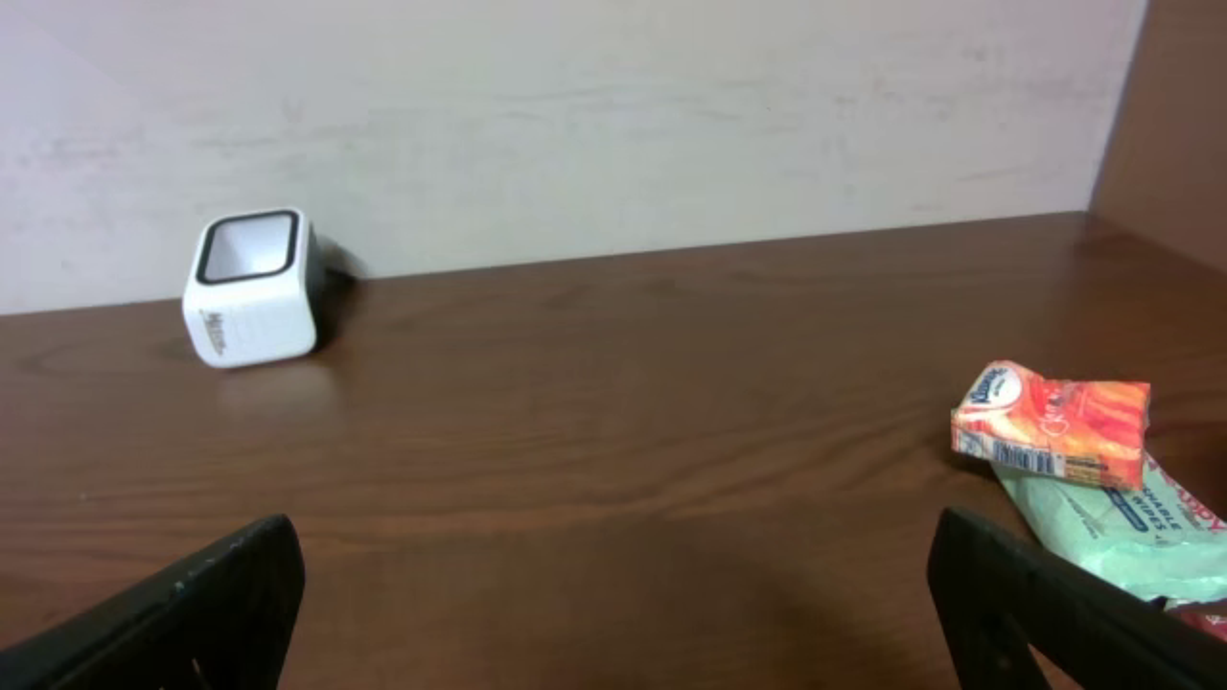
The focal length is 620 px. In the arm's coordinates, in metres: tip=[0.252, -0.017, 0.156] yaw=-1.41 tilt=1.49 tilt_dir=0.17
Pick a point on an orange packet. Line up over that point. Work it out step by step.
Orange packet: at (1053, 422)
Spot straight below the gripper: below the image
Error right in the image ≈ 0.193 m
Error up in the image ≈ 0.164 m
Image right, in the arm's axes = (cos(yaw), sin(yaw)) = (cos(-1.41), sin(-1.41)) = (0.160, -0.987)
Image up, in the arm's axes = (-sin(yaw), cos(yaw)) = (0.987, 0.160)
Move = error right × image right + error up × image up = 0.193 × (0.160, -0.987) + 0.164 × (0.987, 0.160) = (0.193, -0.164) m
New position = tip + move = (0.252, -0.017) + (0.193, -0.164) = (0.445, -0.181) m
Length of the move = √(0.193² + (-0.164)²) = 0.253 m
Lined up to begin with (within 0.02 m)? 0.253 ≥ 0.02, so no
